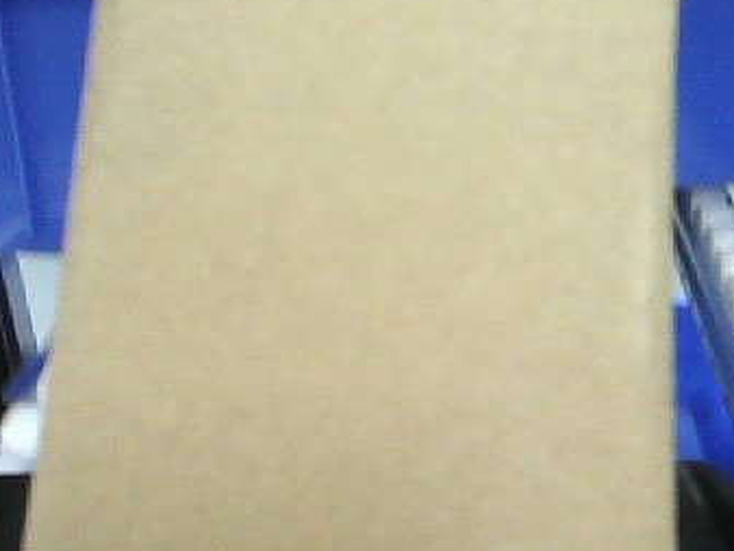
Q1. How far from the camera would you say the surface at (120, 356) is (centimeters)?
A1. Roughly 8.1 cm

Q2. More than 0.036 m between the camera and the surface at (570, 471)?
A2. Yes

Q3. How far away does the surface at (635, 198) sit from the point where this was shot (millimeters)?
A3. Roughly 80 mm

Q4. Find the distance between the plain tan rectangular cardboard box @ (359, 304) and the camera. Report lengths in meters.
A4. Roughly 0.080 m

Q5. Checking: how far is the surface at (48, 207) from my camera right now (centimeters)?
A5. Roughly 57.3 cm

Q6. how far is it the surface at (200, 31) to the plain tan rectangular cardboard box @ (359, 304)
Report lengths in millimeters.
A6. Roughly 25 mm

